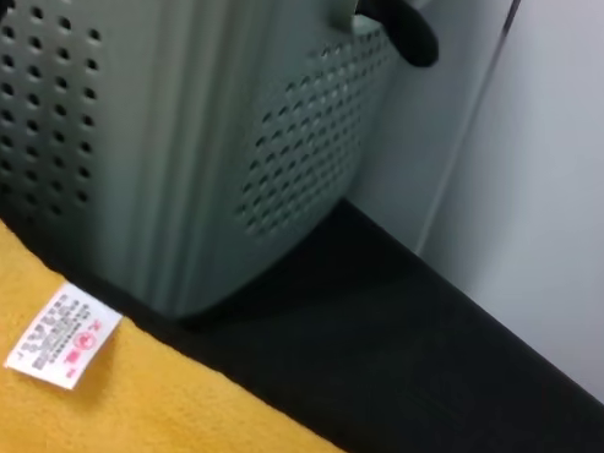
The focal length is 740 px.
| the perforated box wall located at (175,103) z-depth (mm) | 244 |
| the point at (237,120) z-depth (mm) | 258 |
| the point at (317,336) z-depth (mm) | 344 |
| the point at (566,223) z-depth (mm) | 400 |
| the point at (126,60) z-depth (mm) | 238 |
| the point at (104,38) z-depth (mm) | 236 |
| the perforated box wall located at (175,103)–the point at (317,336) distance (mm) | 143 |
